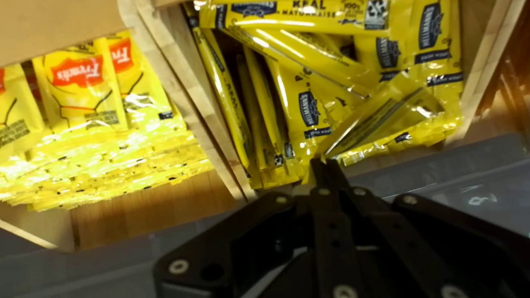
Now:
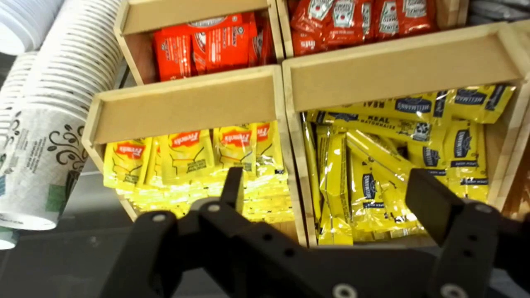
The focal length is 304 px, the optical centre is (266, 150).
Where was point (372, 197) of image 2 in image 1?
[315, 122]
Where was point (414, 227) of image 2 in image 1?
[371, 148]
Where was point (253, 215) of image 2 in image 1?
[166, 172]
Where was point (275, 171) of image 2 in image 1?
[161, 116]
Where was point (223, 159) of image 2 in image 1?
[65, 111]
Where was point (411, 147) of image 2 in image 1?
[360, 43]
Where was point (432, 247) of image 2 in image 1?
[392, 167]
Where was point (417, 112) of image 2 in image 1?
out of view
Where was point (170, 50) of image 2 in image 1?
out of view
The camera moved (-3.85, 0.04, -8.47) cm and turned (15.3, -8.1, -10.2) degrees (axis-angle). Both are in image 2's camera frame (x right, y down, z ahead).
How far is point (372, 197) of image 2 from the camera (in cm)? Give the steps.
In image 1: (315, 122)
Lens distortion: small
With the camera's turn undone = (315, 122) rotated by (-15.3, 8.1, 10.2) degrees = (359, 218)
Parallax in y = 218 − 197 = 21 px
Pixels from centre = 218 − 150 = 68 px
Depth = (focal length × move down − pixels from centre × move ahead) / parallax = (304 × 0.04 − 68 × (-8.47)) / 21 = (12.16 − (-575.96)) / 21 = 588.12 / 21 = 28.0 cm
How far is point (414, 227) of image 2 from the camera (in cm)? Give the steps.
In image 1: (371, 148)
Lens distortion: small
With the camera's turn undone = (371, 148) rotated by (-15.3, 8.1, 10.2) degrees = (419, 259)
Parallax in y = 259 − 227 = 32 px
Pixels from centre = 259 − 150 = 109 px
Depth = (focal length × move down − pixels from centre × move ahead) / parallax = (304 × 0.04 − 109 × (-8.47)) / 32 = (12.16 − (-923.23)) / 32 = 935.39 / 32 = 29.2 cm
